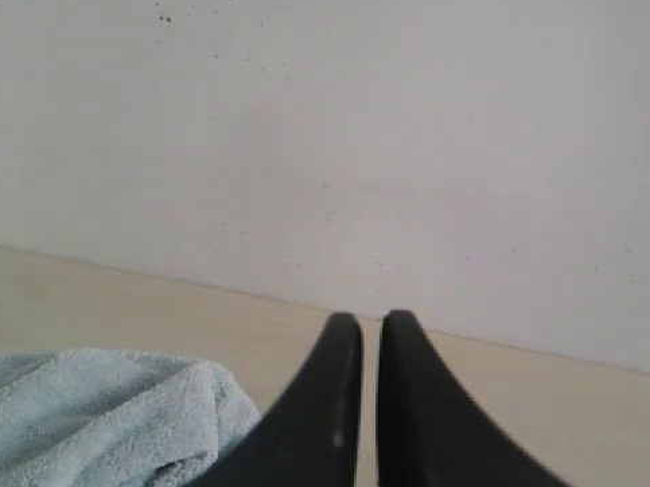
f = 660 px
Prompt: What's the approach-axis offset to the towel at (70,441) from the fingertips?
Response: That'd be 7.4 in.

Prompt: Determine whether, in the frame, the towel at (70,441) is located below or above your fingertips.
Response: In the frame, the towel at (70,441) is below the fingertips.

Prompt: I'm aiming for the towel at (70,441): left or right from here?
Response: That's left.

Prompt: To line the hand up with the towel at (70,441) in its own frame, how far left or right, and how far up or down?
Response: It's 6.4 in to the left and 7.2 in down in the gripper's frame.

